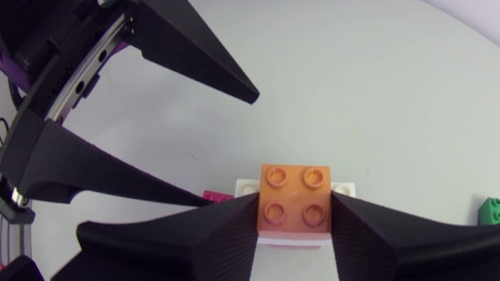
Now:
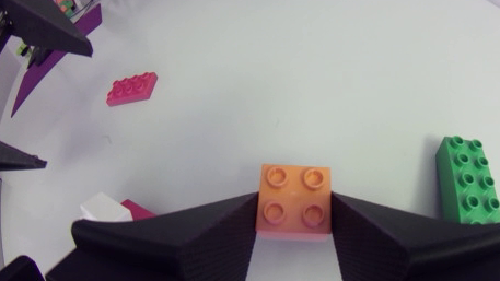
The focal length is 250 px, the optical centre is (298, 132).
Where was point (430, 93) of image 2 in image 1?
[479, 159]
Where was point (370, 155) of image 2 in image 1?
[434, 206]
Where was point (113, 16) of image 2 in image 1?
hidden
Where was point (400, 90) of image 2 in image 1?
[458, 154]
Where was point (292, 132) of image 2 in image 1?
[379, 181]
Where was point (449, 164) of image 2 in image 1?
[489, 218]
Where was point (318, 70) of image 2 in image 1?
[398, 129]
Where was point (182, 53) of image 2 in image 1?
[269, 85]
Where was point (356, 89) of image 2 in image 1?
[426, 150]
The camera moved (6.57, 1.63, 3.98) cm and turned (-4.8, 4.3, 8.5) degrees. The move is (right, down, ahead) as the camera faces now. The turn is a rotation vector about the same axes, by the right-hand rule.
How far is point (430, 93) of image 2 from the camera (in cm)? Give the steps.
Same point in image 1: (479, 159)
Lens distortion: too large to triangulate
Estimated depth ≈ 19.2 cm
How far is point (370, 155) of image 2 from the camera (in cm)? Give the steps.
Same point in image 1: (434, 206)
Lens distortion: too large to triangulate
Estimated depth ≈ 16.7 cm
